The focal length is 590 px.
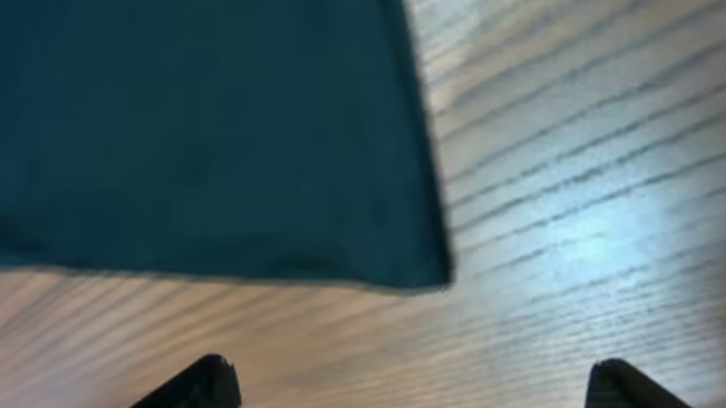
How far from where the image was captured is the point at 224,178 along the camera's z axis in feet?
0.706

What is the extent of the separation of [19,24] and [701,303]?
9.71 inches

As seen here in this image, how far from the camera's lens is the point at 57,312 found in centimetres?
29.0

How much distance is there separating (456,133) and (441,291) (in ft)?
0.204

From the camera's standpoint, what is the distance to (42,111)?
0.739 ft

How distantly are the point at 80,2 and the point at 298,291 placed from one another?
4.96 inches

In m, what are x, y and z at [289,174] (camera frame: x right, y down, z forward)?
(-0.025, -0.010, 0.205)

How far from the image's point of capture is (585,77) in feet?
0.517

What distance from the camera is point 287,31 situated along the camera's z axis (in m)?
0.177

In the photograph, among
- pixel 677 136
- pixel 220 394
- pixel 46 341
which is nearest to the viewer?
pixel 220 394

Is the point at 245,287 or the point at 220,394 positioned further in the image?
the point at 245,287

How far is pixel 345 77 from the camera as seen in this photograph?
17.9 centimetres

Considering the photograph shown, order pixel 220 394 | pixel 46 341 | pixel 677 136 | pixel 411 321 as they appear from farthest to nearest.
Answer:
pixel 46 341 → pixel 411 321 → pixel 677 136 → pixel 220 394

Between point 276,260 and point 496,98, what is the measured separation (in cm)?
10.7

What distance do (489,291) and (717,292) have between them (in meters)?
0.073

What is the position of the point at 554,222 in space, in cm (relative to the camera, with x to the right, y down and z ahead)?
(6.1, 0.6, 18.4)

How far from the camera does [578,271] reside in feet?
0.624

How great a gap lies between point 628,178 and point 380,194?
0.259 feet

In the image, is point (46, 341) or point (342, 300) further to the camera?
point (46, 341)

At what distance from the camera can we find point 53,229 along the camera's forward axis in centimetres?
25.9

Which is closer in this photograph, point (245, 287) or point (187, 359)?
point (245, 287)

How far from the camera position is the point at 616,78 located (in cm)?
15.5

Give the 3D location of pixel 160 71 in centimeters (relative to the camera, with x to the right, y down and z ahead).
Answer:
(-6.7, -4.4, 19.9)
